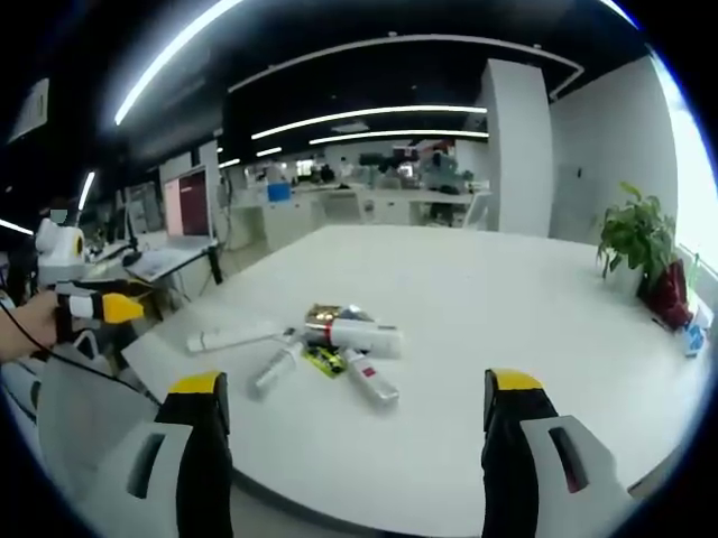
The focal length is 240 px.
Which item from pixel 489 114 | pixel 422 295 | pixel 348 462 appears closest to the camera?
pixel 348 462

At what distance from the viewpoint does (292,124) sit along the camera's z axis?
4.196 metres

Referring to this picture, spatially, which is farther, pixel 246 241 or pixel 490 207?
pixel 246 241

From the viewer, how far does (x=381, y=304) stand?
1.701 feet

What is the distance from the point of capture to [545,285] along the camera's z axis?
0.510 metres

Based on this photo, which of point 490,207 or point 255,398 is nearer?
point 255,398

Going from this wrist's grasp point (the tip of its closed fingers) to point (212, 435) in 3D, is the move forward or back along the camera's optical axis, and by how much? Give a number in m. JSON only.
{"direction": "back", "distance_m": 0.073}

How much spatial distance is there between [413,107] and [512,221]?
2926mm

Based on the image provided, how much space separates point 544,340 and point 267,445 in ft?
1.592

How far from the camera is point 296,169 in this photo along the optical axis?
16.072 feet

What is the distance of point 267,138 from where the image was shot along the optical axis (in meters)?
4.637

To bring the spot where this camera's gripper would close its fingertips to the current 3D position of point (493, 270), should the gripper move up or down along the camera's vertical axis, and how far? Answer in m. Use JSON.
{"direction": "up", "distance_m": 0.055}

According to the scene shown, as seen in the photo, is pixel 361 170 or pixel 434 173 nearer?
pixel 434 173

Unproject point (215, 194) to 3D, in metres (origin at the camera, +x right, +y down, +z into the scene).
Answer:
(-2.519, -1.384, 3.640)

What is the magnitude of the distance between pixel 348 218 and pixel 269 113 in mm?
3485

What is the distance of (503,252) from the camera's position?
764 mm

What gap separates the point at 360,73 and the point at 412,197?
243.1cm

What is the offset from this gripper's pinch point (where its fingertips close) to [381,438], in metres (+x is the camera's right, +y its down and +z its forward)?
(0.021, 0.144, 0.101)

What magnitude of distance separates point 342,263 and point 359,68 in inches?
143.69

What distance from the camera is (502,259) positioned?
0.704 m

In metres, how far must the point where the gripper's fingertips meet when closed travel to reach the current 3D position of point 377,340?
0.244

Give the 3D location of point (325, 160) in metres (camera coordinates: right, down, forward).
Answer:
(-0.661, -2.519, 5.026)

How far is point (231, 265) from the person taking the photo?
2.922 meters

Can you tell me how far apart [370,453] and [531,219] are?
299.5 cm

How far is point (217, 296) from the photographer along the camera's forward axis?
0.598 metres

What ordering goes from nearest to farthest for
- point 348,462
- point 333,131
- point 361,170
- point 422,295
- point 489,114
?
1. point 348,462
2. point 422,295
3. point 489,114
4. point 333,131
5. point 361,170

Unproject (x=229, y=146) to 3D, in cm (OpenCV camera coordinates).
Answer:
(-289.7, -288.0, 440.7)
